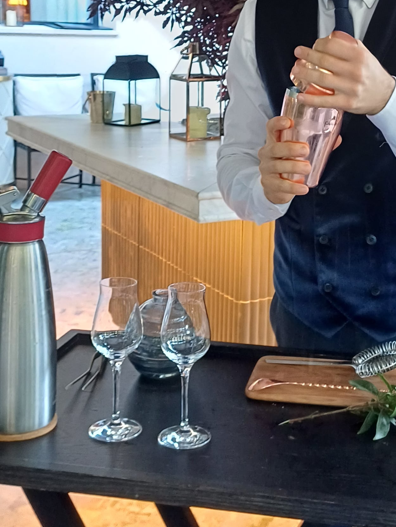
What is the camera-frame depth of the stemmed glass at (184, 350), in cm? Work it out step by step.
Edges: (184, 282), (184, 450)
Real size parallel to the image plane ≈ 23.2 cm
Apparent size = 450 - 282 = 168 px
Focal length ≈ 900 px
Distance = focal length * real size / apparent size = 900 * 23.2 / 168 = 124.3 cm
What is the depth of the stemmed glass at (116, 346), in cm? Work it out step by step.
Edges: (116, 277), (114, 442)
Real size parallel to the image plane ≈ 23.0 cm
Apparent size = sqrt((116 - 114)^2 + (442 - 277)^2) = 165 px
Distance = focal length * real size / apparent size = 900 * 23.0 / 165 = 125.5 cm
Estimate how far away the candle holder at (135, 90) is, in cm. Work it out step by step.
Edges: (131, 54), (131, 125)
Real size parallel to the image plane ≈ 27.5 cm
Apparent size = 125 - 54 = 71 px
Distance = focal length * real size / apparent size = 900 * 27.5 / 71 = 348.6 cm
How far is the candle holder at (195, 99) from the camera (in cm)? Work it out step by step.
Edges: (194, 41), (194, 140)
Real size parallel to the image plane ≈ 34.2 cm
Apparent size = 140 - 41 = 99 px
Distance = focal length * real size / apparent size = 900 * 34.2 / 99 = 310.9 cm
